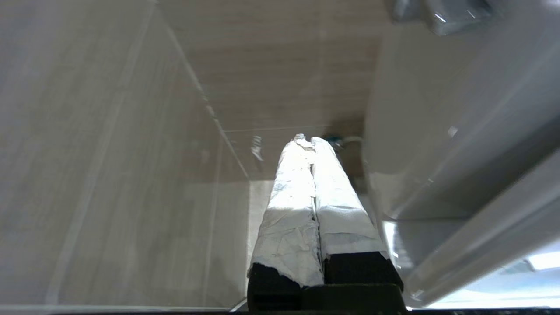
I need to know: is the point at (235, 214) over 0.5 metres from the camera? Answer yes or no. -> yes
